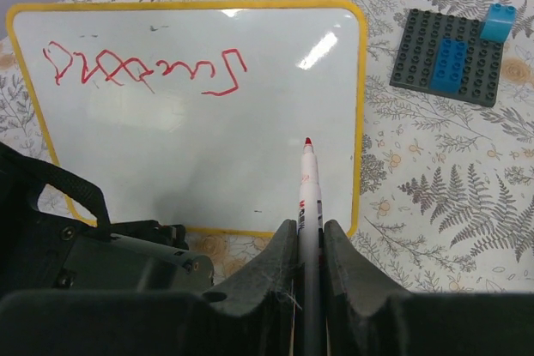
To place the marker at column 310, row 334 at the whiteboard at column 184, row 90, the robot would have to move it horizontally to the left in the image.
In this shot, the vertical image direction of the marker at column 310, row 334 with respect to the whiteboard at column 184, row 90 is down.
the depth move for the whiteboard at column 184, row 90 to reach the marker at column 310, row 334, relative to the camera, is closer
